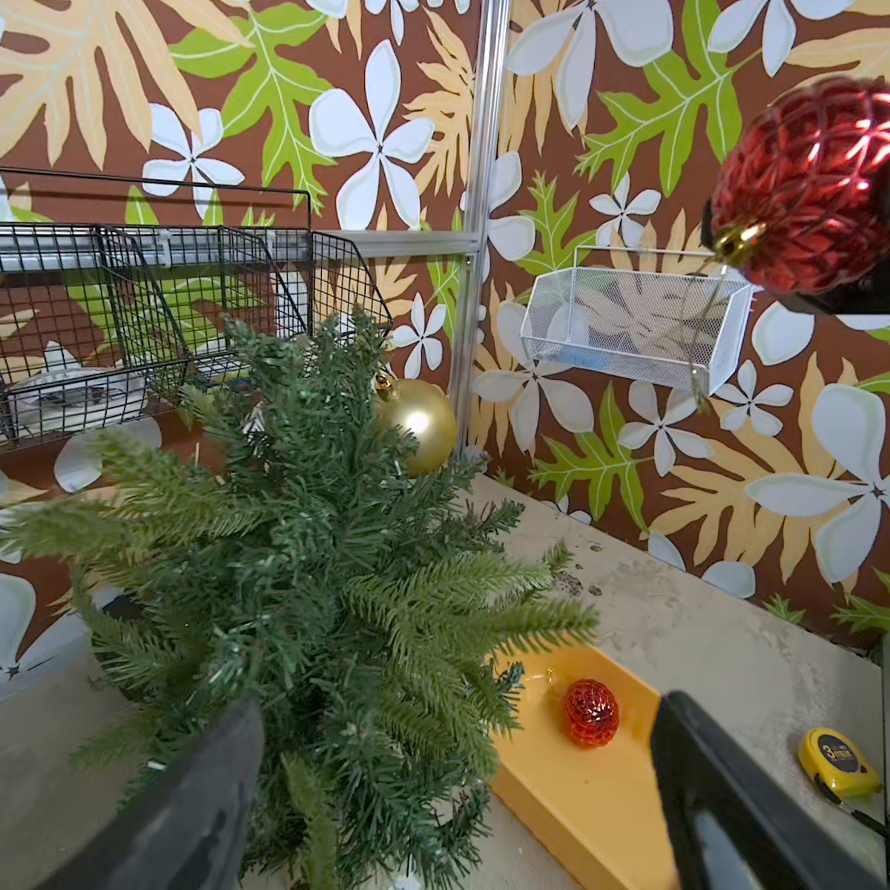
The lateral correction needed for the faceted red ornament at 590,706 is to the right.
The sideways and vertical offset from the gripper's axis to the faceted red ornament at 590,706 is 12cm to the right and 34cm down.
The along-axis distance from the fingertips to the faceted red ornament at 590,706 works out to 26cm.
